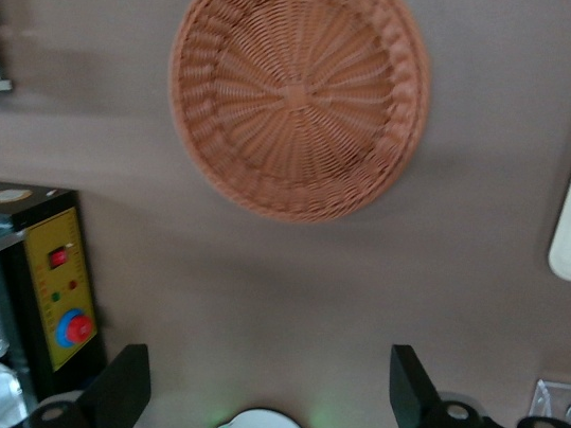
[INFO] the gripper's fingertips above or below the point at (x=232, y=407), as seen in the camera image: Above.
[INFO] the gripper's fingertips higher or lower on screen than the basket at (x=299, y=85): Lower.
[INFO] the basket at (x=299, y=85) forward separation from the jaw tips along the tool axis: 0.361 meters.
